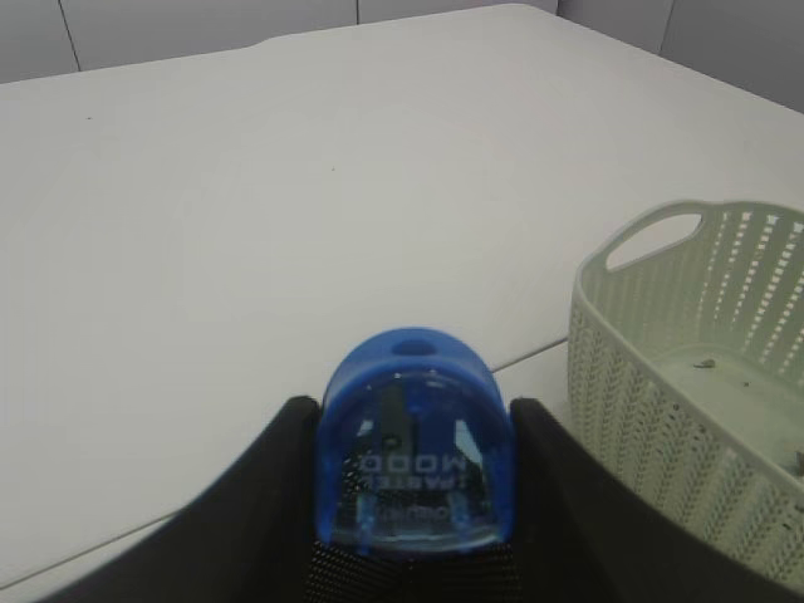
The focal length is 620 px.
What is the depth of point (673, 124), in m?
0.608
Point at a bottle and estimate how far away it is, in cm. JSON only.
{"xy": [415, 439], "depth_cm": 10.7}
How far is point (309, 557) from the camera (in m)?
0.107
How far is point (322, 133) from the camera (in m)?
0.574
